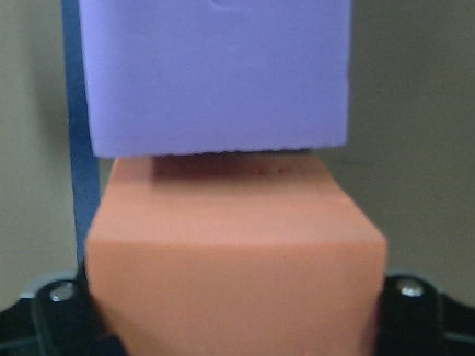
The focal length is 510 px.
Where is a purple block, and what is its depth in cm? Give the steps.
Pixel: (210, 6)
Endpoints: (80, 17), (351, 4)
Size in pixels = √((351 − 80)² + (17 − 4)²) = 271 px
Real size ≈ 5.6 cm
Distance from the camera = focal length × real size / size in pixels = 510 × 5.6 / 271 = 10.5 cm
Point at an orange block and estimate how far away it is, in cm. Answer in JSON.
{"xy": [233, 256], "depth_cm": 10.6}
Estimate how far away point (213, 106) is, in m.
0.108
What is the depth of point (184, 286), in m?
0.108
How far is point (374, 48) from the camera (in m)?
0.176
